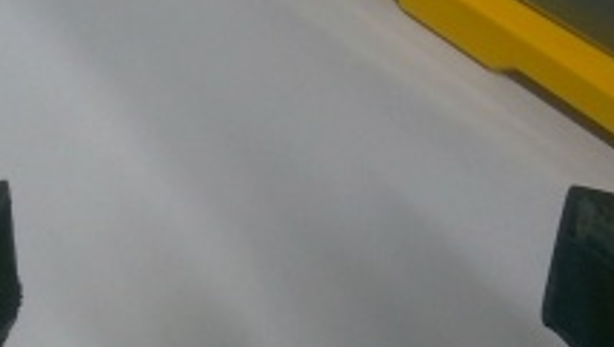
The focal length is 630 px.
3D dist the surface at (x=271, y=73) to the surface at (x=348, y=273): 0.09 m
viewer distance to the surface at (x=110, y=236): 0.21 m
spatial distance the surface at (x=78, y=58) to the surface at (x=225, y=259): 0.12 m
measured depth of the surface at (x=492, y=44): 0.26 m
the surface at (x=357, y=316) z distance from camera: 0.20 m
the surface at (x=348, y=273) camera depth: 0.21 m
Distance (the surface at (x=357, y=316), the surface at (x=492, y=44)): 0.12 m
